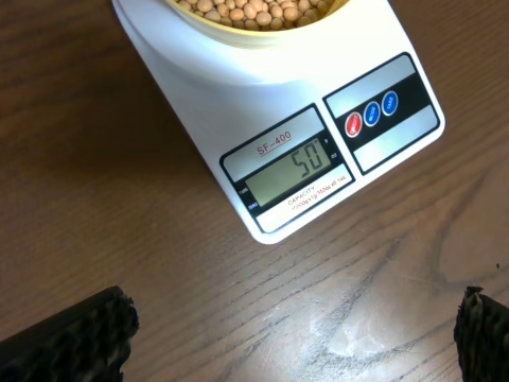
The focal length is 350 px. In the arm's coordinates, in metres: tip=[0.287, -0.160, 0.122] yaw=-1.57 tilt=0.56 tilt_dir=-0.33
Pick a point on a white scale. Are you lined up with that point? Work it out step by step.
White scale: at (308, 115)
Where the gripper would land: (258, 257)
Offset right in the image ≈ 0.026 m
Offset up in the image ≈ 0.088 m
Image right, in the arm's axes = (cos(yaw), sin(yaw)) = (cos(-1.57), sin(-1.57)) = (0.001, -1.000)
Image up, in the arm's axes = (-sin(yaw), cos(yaw)) = (1.000, 0.001)
Move = offset right × image right + offset up × image up = 0.026 × (0.001, -1.000) + 0.088 × (1.000, 0.001) = (0.088, -0.026) m
Target = tip + move = (0.287, -0.160) + (0.088, -0.026) = (0.375, -0.186) m
Distance to move = √(0.088² + (-0.026)²) = 0.092 m
Lined up (within 0.02 m)? 0.092 ≥ 0.02, so no
